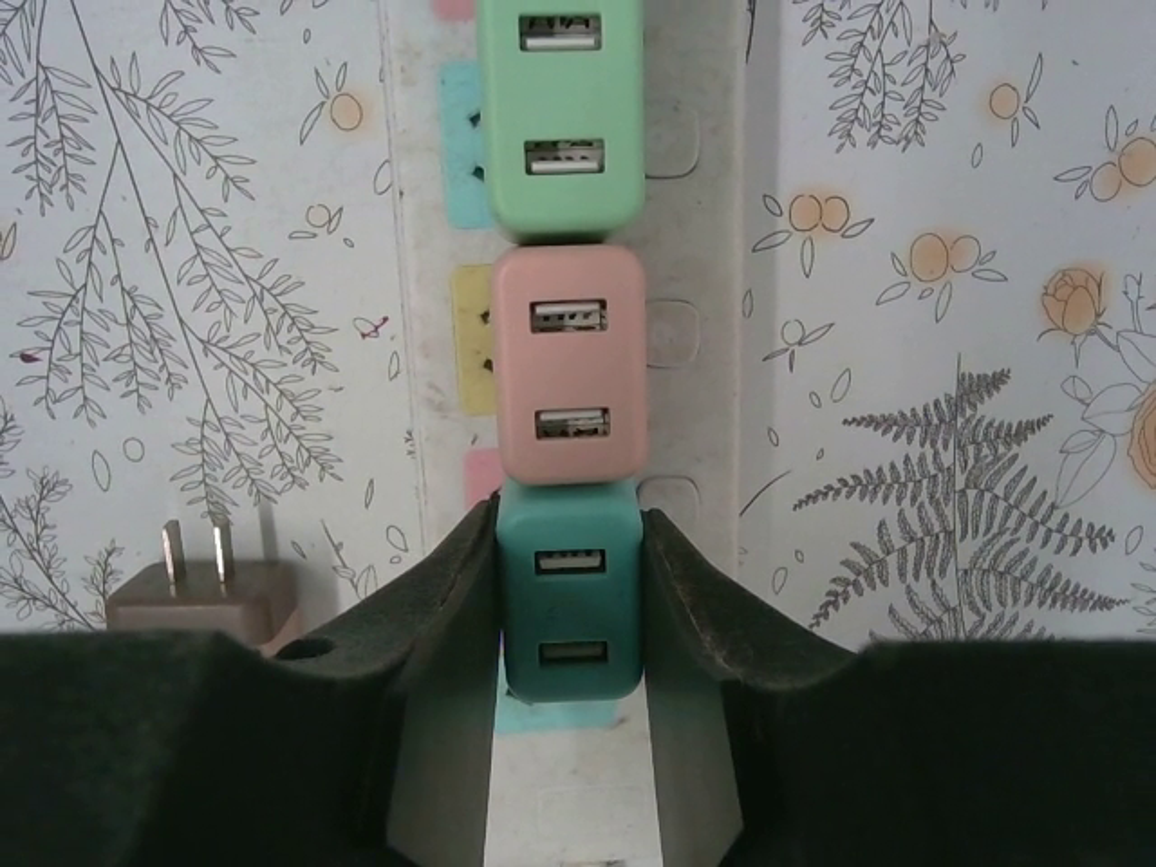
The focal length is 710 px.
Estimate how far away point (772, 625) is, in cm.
8.4
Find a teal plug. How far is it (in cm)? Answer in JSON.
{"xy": [568, 540], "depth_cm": 12.0}
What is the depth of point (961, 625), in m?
0.217
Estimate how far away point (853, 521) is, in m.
0.208
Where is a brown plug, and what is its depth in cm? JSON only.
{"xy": [246, 600], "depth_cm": 17.8}
